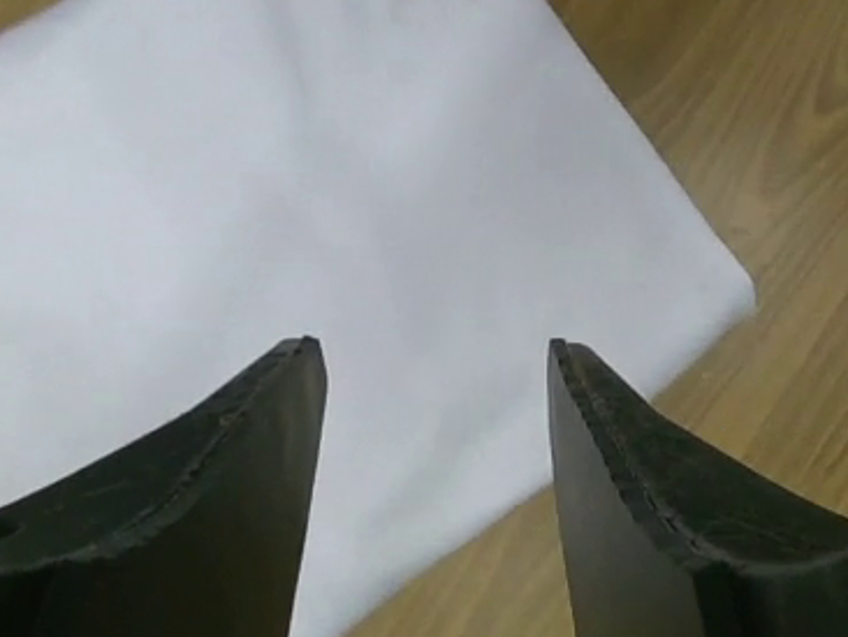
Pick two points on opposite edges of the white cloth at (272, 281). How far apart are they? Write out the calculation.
Physical size ≈ 20.0 cm
Endpoints: (61, 3), (467, 538)
Size in pixels = √((467 - 61)² + (538 - 3)²) = 672 px
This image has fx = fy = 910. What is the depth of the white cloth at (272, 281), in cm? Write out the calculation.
Distance from the camera = focal length × physical size / size in pixels = 910 × 20.0 / 672 = 27.1 cm
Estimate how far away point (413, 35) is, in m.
0.282
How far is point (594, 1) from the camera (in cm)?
30.2
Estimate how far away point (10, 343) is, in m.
0.266
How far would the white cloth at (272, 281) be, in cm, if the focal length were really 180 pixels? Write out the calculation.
Distance from the camera = focal length × physical size / size in pixels = 180 × 20.0 / 672 = 5.4 cm
